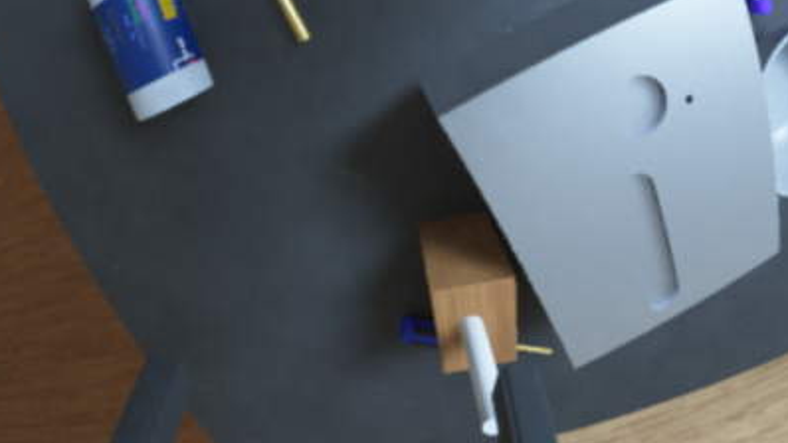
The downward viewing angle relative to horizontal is 62 deg.
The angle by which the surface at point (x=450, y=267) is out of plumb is 0 deg.
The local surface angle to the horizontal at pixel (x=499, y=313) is 0 deg.
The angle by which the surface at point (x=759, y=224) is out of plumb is 90 deg.
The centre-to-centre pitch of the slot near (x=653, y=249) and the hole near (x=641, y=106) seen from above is 8cm.
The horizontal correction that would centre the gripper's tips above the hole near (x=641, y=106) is 13cm.
